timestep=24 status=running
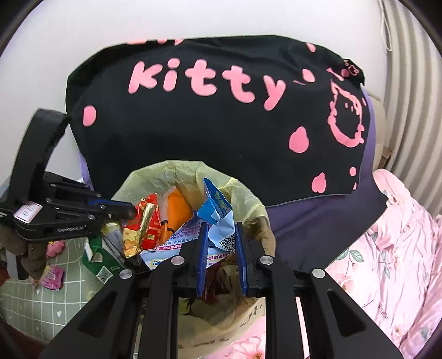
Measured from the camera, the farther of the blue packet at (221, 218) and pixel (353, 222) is pixel (353, 222).
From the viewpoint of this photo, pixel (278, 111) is 28.8 cm away.
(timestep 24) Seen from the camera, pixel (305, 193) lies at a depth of 44.7 cm.
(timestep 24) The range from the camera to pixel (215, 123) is 25.5 cm.
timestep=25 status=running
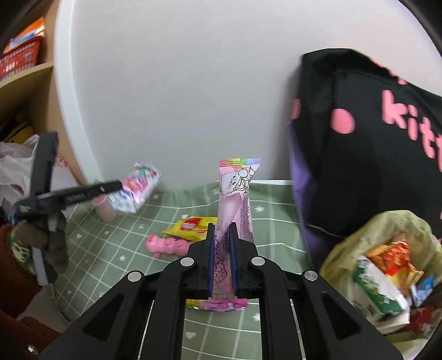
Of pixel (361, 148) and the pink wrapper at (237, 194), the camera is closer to the pink wrapper at (237, 194).
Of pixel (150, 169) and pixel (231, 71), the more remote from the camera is pixel (150, 169).
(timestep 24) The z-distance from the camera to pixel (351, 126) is 43.2 cm.
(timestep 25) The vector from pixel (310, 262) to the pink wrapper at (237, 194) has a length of 22.2 cm.
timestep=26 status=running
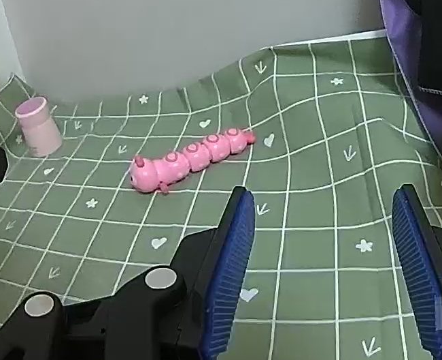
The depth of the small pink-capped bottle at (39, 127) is 52.9 cm.
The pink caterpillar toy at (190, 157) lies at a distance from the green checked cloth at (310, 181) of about 13.0 cm.
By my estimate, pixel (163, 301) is 8.1 cm from the camera.
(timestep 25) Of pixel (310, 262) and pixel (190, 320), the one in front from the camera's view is pixel (190, 320).
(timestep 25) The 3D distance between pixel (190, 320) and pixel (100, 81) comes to 52.7 cm.
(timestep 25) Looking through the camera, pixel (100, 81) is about 27.5 cm away.
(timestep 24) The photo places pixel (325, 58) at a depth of 37.1 cm.
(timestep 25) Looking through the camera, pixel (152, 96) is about 29.5 cm away.
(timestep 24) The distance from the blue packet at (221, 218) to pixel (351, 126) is 58.5 cm.
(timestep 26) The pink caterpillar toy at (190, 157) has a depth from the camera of 45.1 cm.
